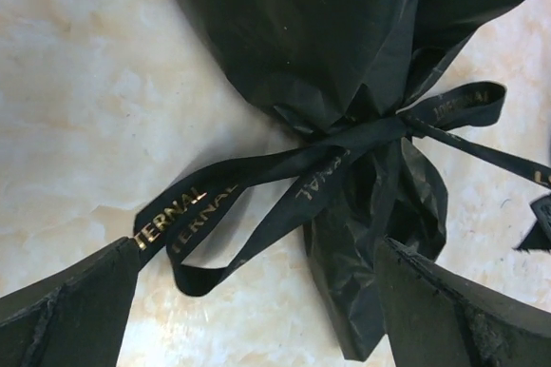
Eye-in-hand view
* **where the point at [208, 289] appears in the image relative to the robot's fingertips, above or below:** below
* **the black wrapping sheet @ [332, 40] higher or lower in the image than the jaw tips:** higher
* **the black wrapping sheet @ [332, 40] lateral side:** right
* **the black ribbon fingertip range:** 3.7 inches
